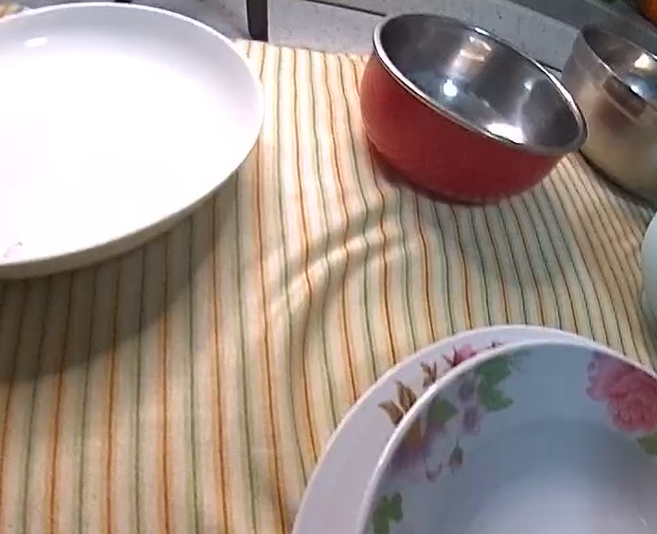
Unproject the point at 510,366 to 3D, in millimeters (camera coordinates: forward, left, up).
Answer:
(174, -58, -31)

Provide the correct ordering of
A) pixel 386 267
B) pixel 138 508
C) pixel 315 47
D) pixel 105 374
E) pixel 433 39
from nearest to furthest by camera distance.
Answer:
pixel 138 508 → pixel 105 374 → pixel 386 267 → pixel 433 39 → pixel 315 47

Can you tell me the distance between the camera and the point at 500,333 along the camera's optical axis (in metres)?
0.20

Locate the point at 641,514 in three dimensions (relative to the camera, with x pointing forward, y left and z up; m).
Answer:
(0.180, -0.122, -0.091)

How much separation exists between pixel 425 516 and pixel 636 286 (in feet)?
0.67

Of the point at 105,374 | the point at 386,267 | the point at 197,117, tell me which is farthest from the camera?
the point at 197,117

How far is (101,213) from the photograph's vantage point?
0.705 ft

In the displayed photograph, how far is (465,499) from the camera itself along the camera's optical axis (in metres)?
0.17

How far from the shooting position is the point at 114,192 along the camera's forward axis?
22.4 centimetres

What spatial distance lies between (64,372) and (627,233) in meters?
0.31

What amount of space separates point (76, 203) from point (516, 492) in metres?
0.20

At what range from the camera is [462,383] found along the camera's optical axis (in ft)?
0.53

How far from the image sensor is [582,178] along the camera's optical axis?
33.5cm

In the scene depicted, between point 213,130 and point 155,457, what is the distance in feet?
0.47

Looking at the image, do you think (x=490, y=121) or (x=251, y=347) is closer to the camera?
(x=251, y=347)

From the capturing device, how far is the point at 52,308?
0.19m

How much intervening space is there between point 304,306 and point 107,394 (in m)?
0.08

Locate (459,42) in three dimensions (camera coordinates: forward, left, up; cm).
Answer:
(29.2, -6.7, 12.7)

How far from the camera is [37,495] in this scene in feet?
0.48

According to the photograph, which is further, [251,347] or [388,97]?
[388,97]

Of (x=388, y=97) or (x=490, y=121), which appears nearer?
(x=388, y=97)

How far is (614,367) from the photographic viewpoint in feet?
0.61

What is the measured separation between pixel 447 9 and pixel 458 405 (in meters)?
0.42
